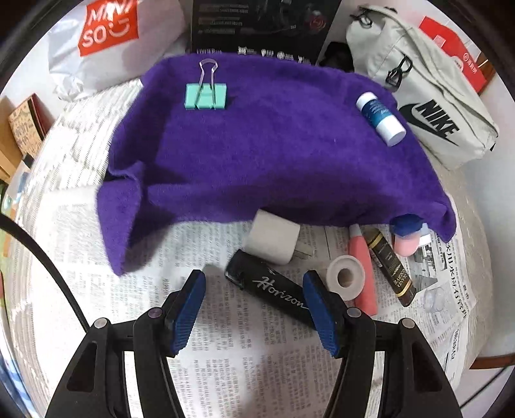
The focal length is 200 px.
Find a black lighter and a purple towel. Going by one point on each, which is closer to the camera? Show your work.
Black lighter: pixel (245, 270), depth ≈ 12.1 cm
Purple towel: pixel (290, 147), depth ≈ 16.9 cm
Compare the depths: 12.1 < 16.9
Answer: black lighter
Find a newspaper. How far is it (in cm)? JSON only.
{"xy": [247, 360], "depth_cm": 10.7}
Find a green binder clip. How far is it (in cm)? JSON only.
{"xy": [202, 95], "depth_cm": 16.5}
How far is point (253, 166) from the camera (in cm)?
15.5
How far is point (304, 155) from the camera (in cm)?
16.8
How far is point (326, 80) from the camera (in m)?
0.205
